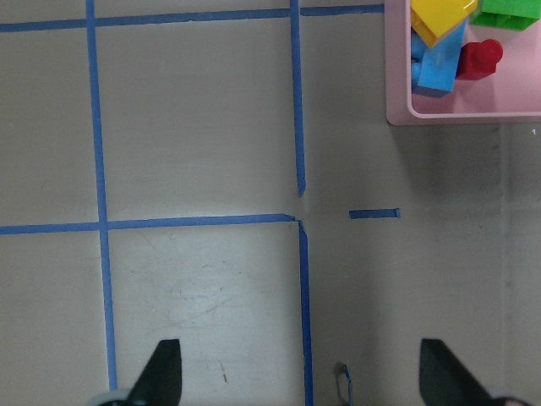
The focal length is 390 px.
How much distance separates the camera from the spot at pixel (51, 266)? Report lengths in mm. 477 mm
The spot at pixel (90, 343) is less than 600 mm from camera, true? yes
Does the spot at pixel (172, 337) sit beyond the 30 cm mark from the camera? yes
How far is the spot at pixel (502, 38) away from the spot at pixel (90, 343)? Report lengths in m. 0.614 m
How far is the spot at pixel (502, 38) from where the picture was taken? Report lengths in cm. 45.7 cm
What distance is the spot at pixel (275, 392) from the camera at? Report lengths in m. 0.482 m
